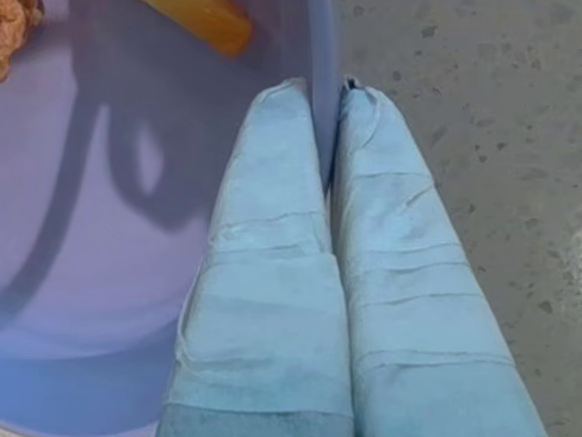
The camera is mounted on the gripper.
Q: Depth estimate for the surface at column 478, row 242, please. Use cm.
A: 20.3 cm
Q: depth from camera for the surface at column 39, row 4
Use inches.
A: 7.0 in
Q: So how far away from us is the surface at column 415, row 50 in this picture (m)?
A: 0.178 m
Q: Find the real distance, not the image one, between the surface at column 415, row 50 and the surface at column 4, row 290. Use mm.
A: 127 mm
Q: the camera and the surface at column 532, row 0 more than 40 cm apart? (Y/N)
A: N
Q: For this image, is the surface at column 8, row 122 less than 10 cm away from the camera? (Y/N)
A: N
